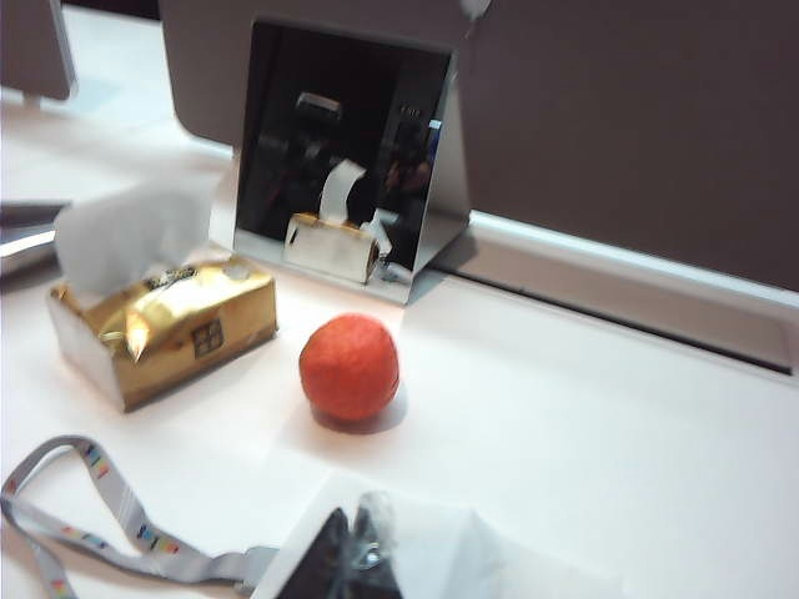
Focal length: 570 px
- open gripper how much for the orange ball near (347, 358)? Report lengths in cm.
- I'd say 6.6cm.
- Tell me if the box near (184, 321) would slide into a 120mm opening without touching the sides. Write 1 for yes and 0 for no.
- 1
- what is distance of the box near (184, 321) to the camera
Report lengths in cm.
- About 40.2cm.
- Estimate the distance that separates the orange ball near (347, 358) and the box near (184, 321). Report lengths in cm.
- It comes to 12.4cm.
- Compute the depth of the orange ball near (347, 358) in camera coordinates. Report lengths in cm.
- Depth: 37.2cm.
